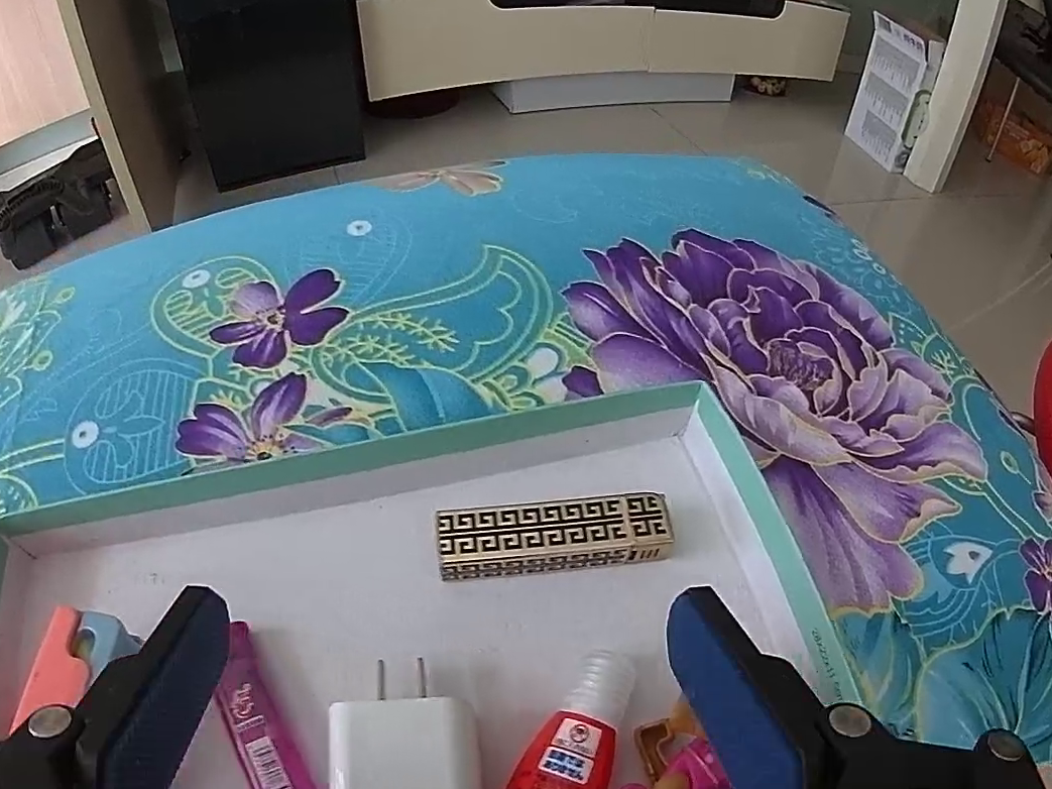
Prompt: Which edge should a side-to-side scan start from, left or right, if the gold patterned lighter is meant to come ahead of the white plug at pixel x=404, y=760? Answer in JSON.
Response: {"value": "right"}

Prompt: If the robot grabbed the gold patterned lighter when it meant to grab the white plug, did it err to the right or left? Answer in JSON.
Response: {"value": "right"}

